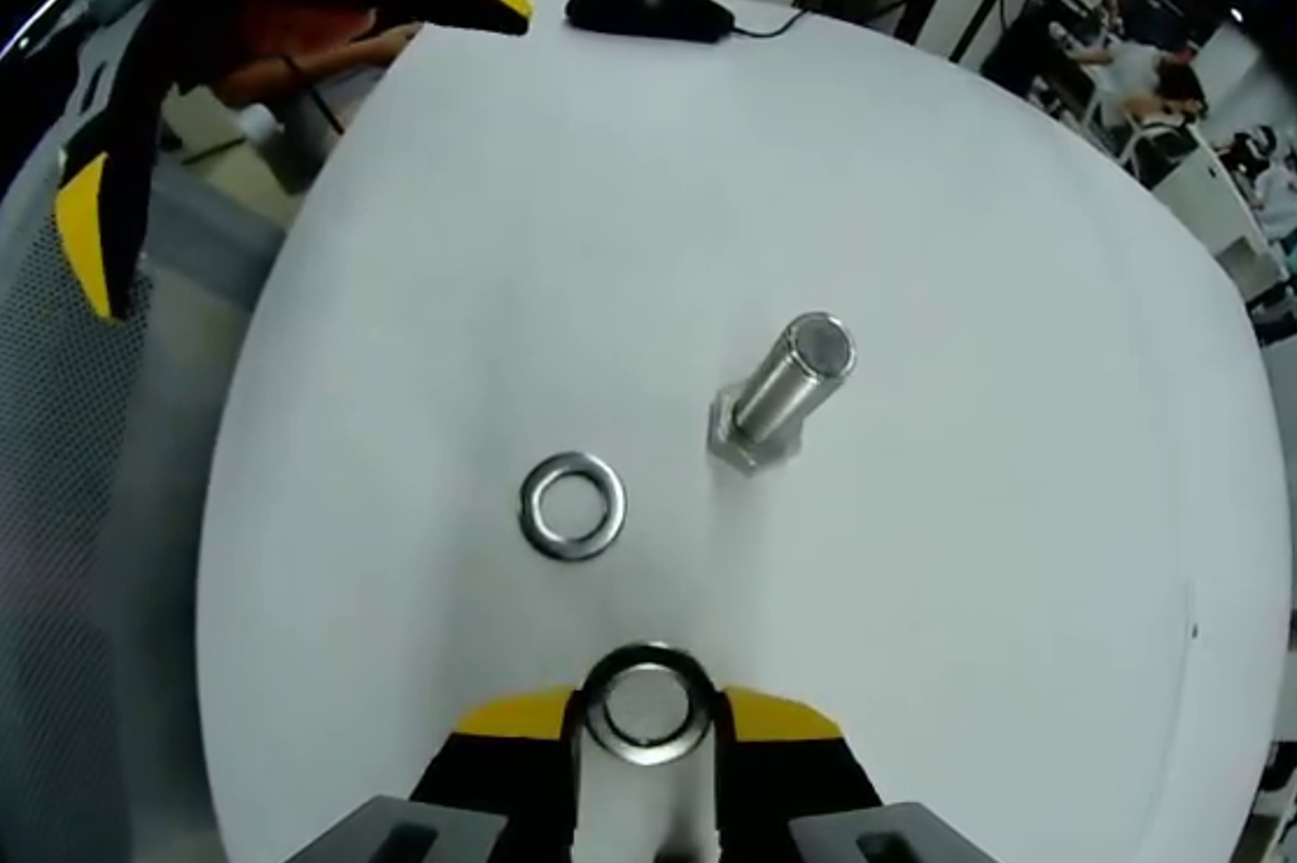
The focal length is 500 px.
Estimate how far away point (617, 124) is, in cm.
20.3
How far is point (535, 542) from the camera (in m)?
0.16
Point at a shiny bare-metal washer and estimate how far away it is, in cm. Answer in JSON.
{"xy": [572, 465], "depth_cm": 16.4}
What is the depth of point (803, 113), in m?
0.21
